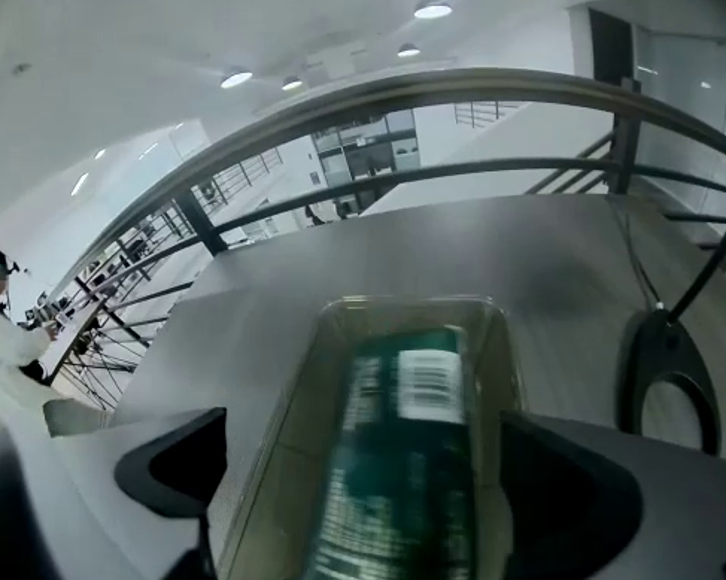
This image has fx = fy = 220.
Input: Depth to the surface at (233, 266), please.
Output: Somewhere near 0.60 m.
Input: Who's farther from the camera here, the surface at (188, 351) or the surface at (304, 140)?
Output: Looks like the surface at (304, 140).
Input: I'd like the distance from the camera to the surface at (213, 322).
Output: Somewhere near 0.41 m.
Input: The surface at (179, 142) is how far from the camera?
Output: It's about 4.28 m away.
